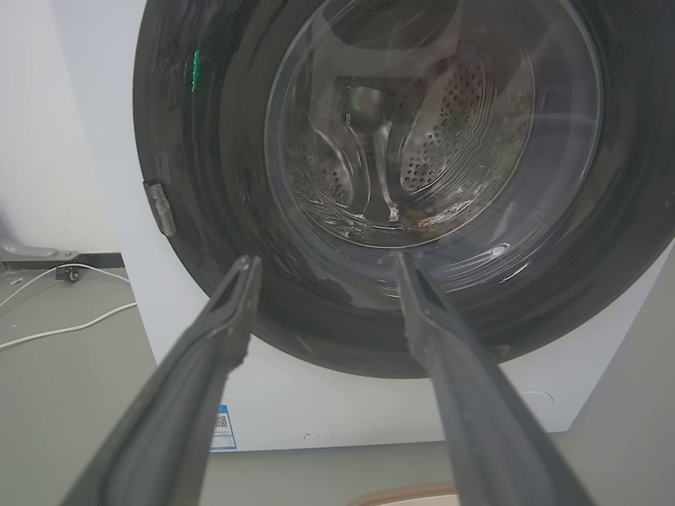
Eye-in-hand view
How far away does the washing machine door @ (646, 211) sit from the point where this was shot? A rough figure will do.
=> Around 311 mm
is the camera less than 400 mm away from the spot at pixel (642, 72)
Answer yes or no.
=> Yes
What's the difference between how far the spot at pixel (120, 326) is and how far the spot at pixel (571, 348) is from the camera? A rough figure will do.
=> Around 357 mm
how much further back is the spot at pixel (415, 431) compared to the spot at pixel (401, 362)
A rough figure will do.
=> Around 146 mm
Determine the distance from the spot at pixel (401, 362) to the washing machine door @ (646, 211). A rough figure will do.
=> Around 280 mm
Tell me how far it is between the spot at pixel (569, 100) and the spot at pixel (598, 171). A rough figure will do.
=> Around 70 mm
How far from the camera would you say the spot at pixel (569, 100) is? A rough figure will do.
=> Around 304 mm
